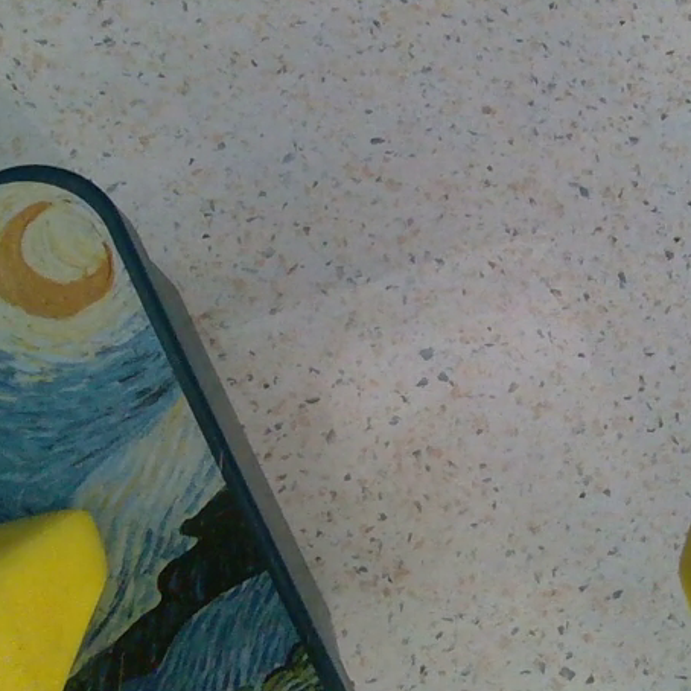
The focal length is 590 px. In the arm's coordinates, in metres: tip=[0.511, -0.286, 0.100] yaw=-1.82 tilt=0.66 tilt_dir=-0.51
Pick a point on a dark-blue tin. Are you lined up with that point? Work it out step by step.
Dark-blue tin: at (32, 404)
Where the gripper would land if lowered vertically: (334, 487)
Offset right in the picture ≈ -0.056 m
Offset up in the picture ≈ 0.022 m
Picture right, in the arm's axes = (cos(yaw), sin(yaw)) = (cos(-1.82), sin(-1.82)) = (-0.247, -0.969)
Picture up, in the arm's axes = (-sin(yaw), cos(yaw)) = (0.969, -0.247)
Move = offset right × picture right + offset up × picture up = -0.056 × (-0.247, -0.969) + 0.022 × (0.969, -0.247) = (0.035, 0.049) m
Goal = tip + move = (0.511, -0.286) + (0.035, 0.049) = (0.546, -0.237) m
Length of the move = √(0.035² + 0.049²) = 0.060 m
Lined up (within 0.02 m)? 0.060 ≥ 0.02, so no
